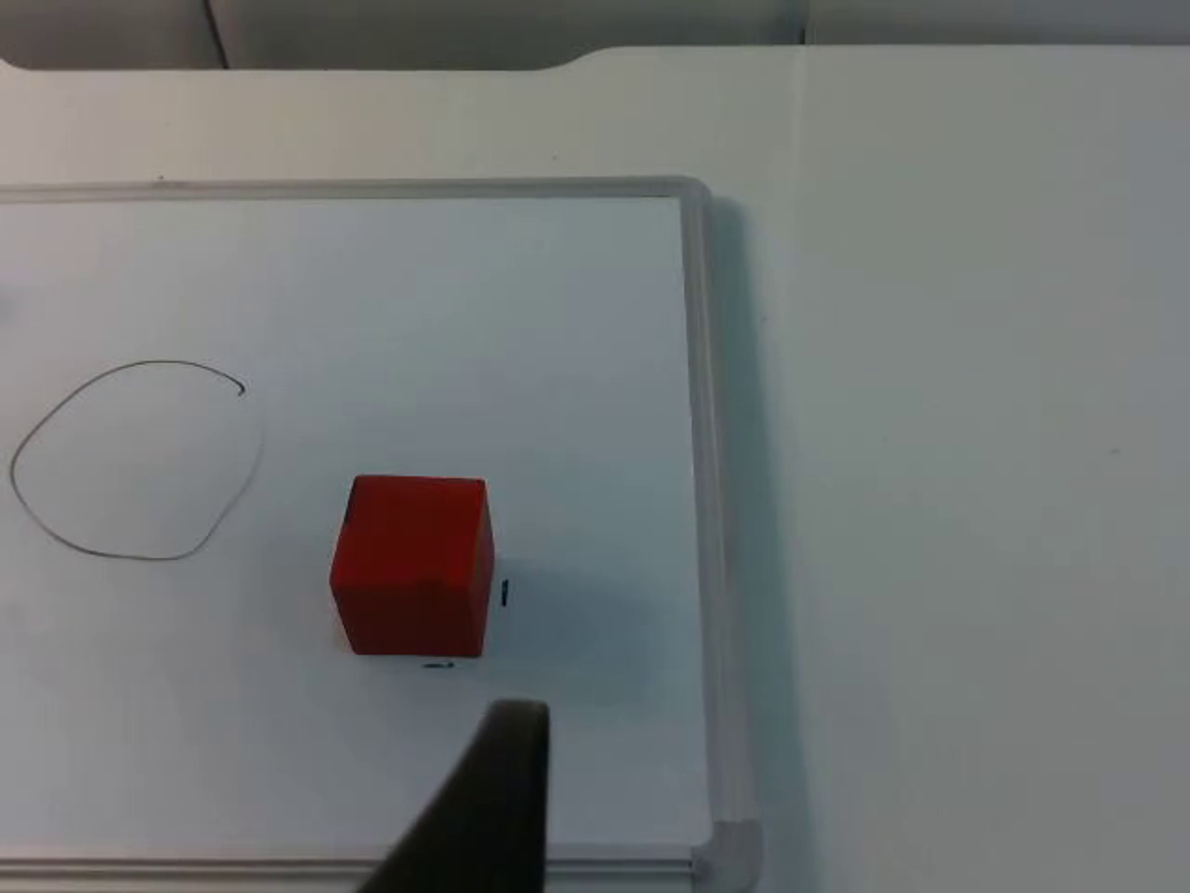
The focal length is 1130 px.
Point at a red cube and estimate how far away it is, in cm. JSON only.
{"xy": [415, 553], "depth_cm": 39.3}
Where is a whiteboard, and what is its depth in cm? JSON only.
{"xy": [493, 335], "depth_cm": 54.4}
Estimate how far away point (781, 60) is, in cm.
71.9
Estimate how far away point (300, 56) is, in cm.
78.9
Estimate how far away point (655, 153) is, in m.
0.655
